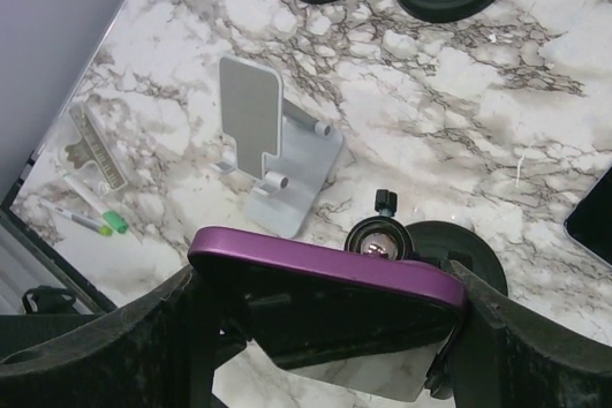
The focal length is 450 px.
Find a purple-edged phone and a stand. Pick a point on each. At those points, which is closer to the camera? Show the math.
Purple-edged phone: at (350, 319), depth ~ 12.3 cm
Stand: at (289, 149), depth ~ 42.3 cm
Depths: 12.3 < 42.3
Closer: purple-edged phone
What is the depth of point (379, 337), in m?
0.13
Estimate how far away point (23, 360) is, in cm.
7.1
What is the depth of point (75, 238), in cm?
52.0
